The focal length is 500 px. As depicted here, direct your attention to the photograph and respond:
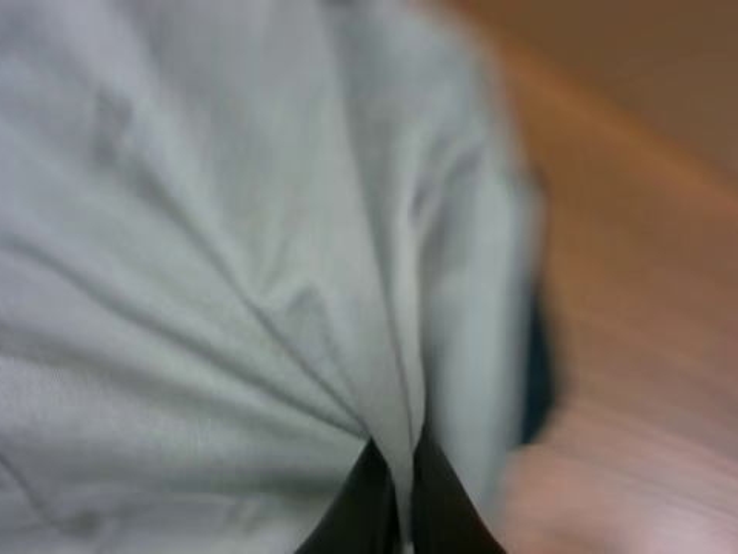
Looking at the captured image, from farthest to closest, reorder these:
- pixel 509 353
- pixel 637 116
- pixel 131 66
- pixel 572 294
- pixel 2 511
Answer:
pixel 637 116
pixel 572 294
pixel 509 353
pixel 131 66
pixel 2 511

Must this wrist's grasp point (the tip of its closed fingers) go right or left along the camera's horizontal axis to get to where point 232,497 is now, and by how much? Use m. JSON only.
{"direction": "left", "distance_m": 0.080}

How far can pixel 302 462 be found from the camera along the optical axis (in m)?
0.28

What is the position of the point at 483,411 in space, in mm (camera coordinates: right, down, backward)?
(74, 86, -314)

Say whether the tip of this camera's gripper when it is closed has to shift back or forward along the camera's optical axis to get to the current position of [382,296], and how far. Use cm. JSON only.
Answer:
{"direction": "forward", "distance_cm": 21.1}

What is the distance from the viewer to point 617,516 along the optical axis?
12.84 inches

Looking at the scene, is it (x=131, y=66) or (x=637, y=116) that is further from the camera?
(x=637, y=116)

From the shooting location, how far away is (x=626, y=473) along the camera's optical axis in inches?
13.13

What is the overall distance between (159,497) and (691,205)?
0.43 metres

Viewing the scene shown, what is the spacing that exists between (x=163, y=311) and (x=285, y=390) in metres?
0.08

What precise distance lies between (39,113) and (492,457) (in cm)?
32.6

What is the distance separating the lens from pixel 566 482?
32.2cm

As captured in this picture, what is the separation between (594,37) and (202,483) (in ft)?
1.30

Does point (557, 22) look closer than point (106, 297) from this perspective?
No

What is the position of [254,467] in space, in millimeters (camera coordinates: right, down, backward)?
(-62, 105, -280)

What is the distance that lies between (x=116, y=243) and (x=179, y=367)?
0.07 metres

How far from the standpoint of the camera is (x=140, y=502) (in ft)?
0.88

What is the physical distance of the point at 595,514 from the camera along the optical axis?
1.058ft

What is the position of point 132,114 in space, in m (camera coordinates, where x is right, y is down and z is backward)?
(-0.130, -0.090, -0.285)

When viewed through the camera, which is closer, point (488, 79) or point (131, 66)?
point (131, 66)

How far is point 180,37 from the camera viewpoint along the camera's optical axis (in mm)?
295

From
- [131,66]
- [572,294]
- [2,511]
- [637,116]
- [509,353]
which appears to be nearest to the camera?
[2,511]

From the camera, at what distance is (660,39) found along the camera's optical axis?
1.095ft

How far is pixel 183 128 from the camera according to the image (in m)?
0.29

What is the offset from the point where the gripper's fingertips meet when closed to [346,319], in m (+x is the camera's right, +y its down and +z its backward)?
(-0.019, -0.009, -0.204)

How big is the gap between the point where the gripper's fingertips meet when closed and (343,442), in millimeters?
206

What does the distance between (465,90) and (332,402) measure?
0.23 m
